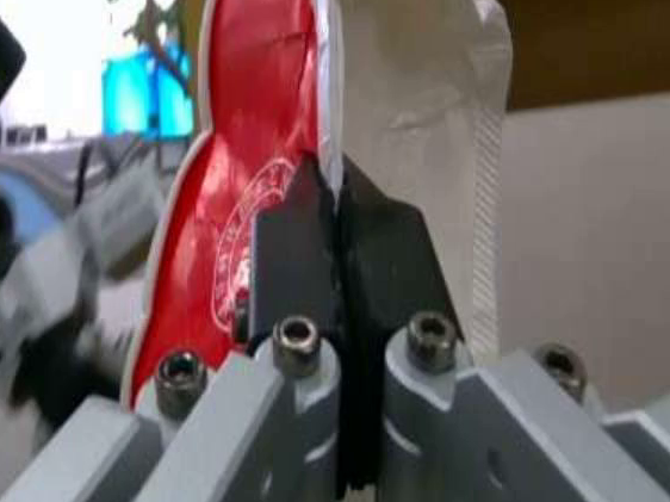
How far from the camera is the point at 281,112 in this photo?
6.20 inches

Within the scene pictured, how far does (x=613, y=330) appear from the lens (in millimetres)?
948

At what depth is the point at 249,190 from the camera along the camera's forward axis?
15.8 cm

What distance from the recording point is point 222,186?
0.16 m

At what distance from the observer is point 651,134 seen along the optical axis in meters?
0.88

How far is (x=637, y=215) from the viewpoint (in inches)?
35.63

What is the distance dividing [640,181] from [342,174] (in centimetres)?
87.6

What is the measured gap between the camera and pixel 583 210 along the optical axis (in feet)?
3.10

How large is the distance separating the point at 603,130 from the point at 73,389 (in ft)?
2.75

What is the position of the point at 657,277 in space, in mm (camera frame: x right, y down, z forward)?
(468, 27, 905)

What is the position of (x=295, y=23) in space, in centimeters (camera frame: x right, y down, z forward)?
(-1.1, -4.7, 15.6)

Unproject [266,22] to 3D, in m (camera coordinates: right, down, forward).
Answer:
(-0.020, -0.048, 0.160)

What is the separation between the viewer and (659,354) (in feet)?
3.02

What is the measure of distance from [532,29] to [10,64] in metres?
0.50

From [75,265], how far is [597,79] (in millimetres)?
523

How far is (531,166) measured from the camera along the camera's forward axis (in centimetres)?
97.2

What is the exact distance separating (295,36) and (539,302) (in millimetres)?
917
